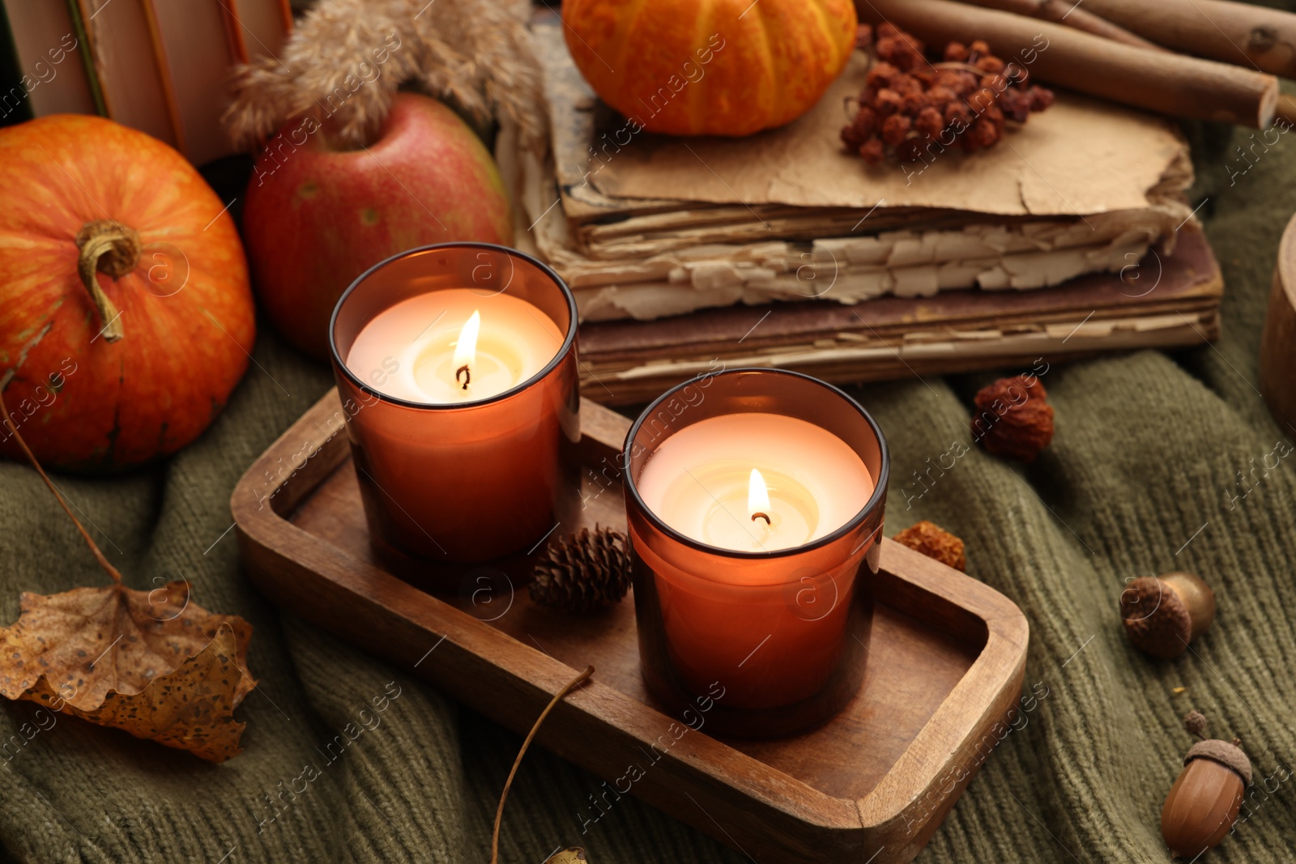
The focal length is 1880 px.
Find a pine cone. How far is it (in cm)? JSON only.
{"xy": [583, 570], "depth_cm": 48.9}
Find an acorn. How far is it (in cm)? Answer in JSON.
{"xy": [1166, 611], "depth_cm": 51.8}
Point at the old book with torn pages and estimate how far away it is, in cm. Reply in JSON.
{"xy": [854, 245], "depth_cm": 58.6}
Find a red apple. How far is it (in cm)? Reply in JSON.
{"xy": [363, 207], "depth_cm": 57.9}
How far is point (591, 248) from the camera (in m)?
0.586
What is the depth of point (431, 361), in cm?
49.5
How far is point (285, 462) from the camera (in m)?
0.525
